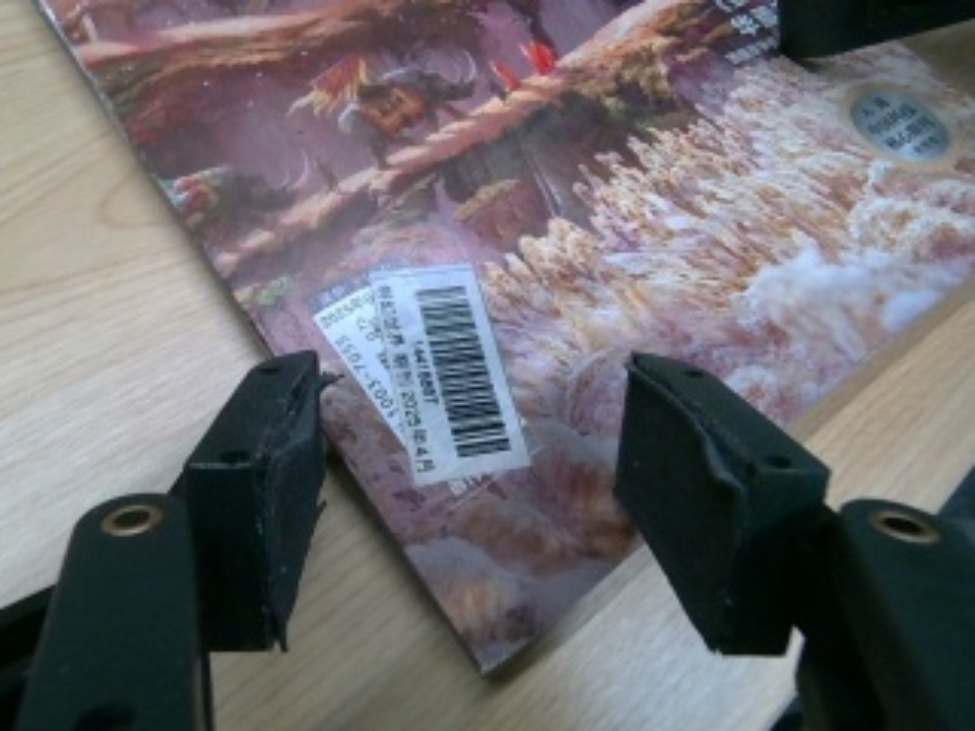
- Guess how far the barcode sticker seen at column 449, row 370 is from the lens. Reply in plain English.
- The z-distance from the camera to the barcode sticker seen at column 449, row 370 is 9.9 centimetres.
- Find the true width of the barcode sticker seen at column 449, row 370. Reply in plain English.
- The span of the barcode sticker seen at column 449, row 370 from edge to edge is 1.7 centimetres.
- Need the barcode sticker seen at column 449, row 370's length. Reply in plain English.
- Measured end to end, the barcode sticker seen at column 449, row 370 is approximately 3.4 centimetres.
